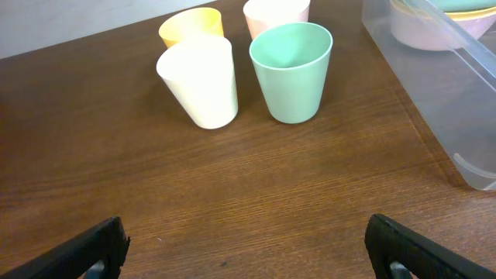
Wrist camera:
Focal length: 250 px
Q: Sliding the white cup located at (x=195, y=65) toward the green cup located at (x=290, y=49)? Push it left or right, as the camera sees it?
A: Right
Q: Suppose the green cup located at (x=290, y=49) and the white cup located at (x=195, y=65) swapped spots. In the image, which side of the green cup located at (x=290, y=49) would the white cup located at (x=195, y=65) then be on: left or right?
A: Right
